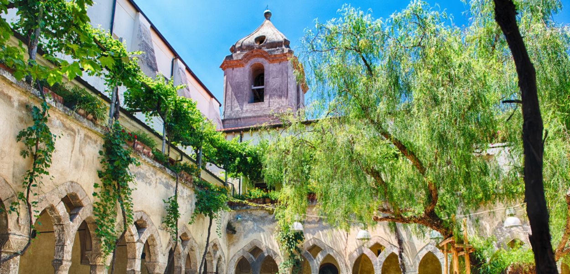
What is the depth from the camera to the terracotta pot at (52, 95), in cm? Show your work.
Edges: (42, 89), (63, 102)
Real span across the line of sight ≈ 34.6 cm
Span in the image = √((63 − 42)² + (102 − 89)²) = 25 px
Focal length ≈ 510 px
Depth = focal length × real span / span in the image = 510 × 34.6 / 25 = 705.8 cm
